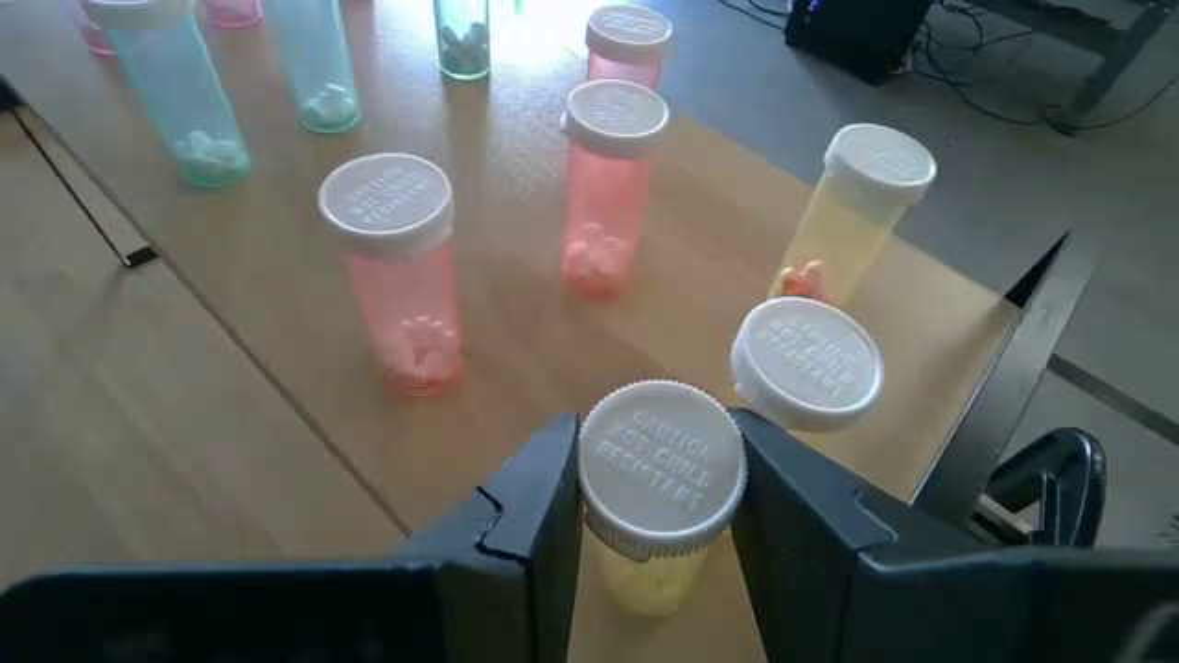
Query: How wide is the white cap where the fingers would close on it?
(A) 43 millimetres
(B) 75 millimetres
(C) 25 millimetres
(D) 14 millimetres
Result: (C) 25 millimetres
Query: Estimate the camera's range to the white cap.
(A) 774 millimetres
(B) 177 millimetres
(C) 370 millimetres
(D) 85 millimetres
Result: (D) 85 millimetres
